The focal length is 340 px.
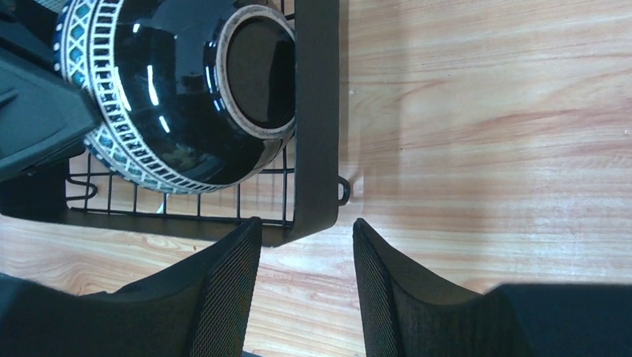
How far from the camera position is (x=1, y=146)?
0.15 meters

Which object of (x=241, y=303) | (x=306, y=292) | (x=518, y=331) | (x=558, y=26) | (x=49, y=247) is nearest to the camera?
(x=518, y=331)

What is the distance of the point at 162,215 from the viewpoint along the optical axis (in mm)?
297

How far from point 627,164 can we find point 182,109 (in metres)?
0.19

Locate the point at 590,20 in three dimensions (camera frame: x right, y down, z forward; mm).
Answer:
(127, -73, 156)

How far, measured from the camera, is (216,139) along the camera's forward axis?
5.45 inches

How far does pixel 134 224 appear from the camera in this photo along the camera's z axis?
28.4 centimetres

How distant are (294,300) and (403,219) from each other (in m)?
0.10

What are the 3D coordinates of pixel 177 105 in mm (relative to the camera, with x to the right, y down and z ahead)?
(-52, -28, 129)

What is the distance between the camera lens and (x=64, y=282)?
15.07 inches

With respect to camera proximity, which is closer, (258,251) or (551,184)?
(258,251)

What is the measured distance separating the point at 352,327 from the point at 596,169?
158 millimetres

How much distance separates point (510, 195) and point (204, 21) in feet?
0.54

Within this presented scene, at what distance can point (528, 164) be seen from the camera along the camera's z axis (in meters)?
0.17

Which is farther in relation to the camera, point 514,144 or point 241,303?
point 514,144

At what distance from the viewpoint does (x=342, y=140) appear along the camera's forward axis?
0.712 ft

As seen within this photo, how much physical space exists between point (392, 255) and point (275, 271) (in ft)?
0.53

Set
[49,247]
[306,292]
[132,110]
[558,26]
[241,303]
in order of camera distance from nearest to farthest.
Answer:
1. [241,303]
2. [132,110]
3. [558,26]
4. [306,292]
5. [49,247]

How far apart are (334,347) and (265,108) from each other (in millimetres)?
164

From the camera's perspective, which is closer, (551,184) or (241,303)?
(241,303)

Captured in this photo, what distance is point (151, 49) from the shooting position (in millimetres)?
125

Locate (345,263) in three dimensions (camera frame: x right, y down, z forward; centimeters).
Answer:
(1.9, 5.5, 21.9)

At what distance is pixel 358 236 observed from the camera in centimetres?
11.9
